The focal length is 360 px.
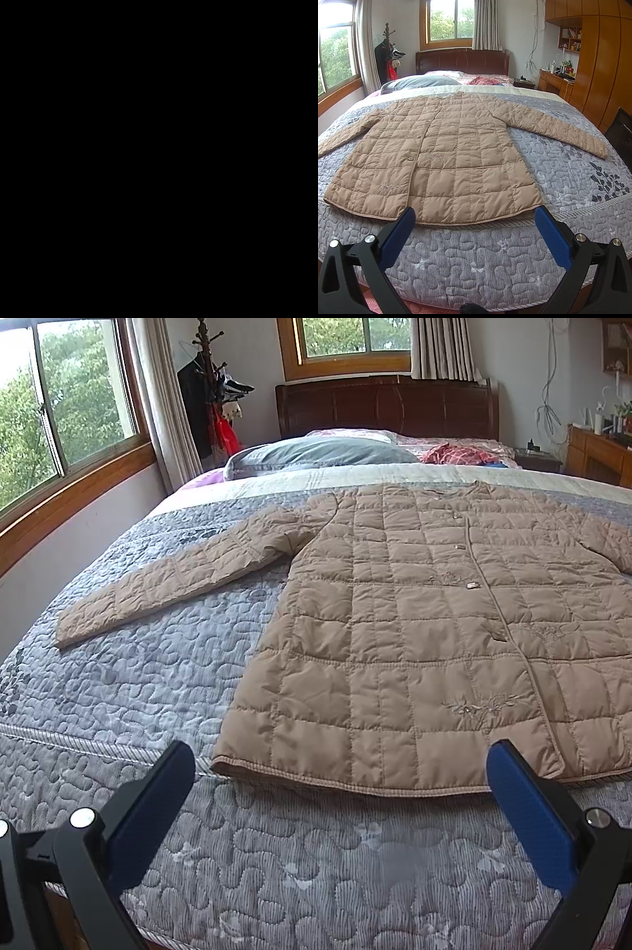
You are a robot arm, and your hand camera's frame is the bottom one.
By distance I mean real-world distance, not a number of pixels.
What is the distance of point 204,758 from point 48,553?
58.62 inches

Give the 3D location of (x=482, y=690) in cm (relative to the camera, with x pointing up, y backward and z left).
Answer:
(-3.6, -20.8, -10.6)

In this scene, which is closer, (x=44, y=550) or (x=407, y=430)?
(x=44, y=550)

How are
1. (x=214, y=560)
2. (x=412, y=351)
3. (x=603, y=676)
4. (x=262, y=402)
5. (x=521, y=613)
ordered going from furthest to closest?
(x=262, y=402) > (x=412, y=351) > (x=214, y=560) > (x=521, y=613) > (x=603, y=676)

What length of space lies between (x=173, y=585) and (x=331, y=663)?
0.983 feet

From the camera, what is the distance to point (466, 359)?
6.399ft

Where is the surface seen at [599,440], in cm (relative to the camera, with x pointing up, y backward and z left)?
(148.5, -170.0, -205.6)

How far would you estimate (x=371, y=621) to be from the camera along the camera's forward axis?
285 mm

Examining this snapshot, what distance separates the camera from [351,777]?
0.19m

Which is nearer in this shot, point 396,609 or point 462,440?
point 396,609

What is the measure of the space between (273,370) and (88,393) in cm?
160.2

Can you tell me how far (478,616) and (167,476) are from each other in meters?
2.17

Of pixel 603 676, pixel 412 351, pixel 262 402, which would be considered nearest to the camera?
pixel 603 676

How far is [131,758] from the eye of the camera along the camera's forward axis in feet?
0.88

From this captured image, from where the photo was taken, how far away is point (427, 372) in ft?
6.87

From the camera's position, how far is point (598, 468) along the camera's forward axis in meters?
1.83

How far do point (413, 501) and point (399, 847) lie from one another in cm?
43.1

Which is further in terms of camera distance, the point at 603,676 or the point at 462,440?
the point at 462,440

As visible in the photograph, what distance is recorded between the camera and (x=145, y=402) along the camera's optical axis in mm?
1595

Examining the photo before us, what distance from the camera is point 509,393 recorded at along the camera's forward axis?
2.10 m

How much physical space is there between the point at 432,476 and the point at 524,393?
2.54m

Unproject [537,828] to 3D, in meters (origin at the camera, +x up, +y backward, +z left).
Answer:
(-0.050, -0.068, -0.056)

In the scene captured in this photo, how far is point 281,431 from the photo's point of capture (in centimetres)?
262.5
